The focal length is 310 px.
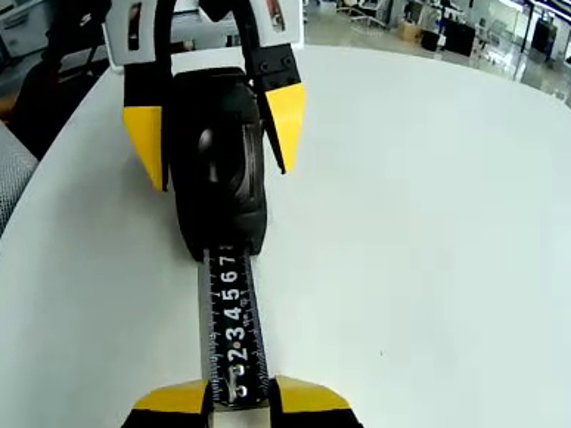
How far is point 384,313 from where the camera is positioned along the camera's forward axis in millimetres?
151

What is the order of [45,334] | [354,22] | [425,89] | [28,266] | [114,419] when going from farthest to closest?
[354,22] > [425,89] > [28,266] > [45,334] > [114,419]

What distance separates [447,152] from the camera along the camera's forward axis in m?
0.270

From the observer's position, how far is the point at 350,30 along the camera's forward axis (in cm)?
369.2

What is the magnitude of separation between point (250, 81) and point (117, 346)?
0.149m

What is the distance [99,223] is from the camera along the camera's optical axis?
0.178 m

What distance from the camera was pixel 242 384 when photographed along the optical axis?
0.357 feet

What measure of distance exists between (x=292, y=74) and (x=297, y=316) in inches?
4.81

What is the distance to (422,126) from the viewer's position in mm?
301

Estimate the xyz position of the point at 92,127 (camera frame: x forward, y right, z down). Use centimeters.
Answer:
(26.7, -19.3, -9.3)

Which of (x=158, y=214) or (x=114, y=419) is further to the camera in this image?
(x=158, y=214)

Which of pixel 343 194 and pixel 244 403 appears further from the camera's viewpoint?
pixel 343 194

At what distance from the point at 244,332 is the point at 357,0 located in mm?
5248

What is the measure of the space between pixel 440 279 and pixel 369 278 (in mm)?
47

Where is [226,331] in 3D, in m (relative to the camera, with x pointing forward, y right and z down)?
(0.125, -0.024, 0.050)

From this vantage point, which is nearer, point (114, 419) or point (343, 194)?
point (114, 419)

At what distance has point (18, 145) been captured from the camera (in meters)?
0.211

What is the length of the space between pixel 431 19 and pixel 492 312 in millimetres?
4951

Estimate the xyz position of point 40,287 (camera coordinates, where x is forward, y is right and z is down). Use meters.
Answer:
(0.139, -0.143, 0.042)

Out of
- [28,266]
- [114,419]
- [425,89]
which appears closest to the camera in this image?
[114,419]

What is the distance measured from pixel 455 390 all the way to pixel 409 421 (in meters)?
0.031

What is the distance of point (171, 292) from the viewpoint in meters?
0.149

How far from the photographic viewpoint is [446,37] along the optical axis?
360.6 cm
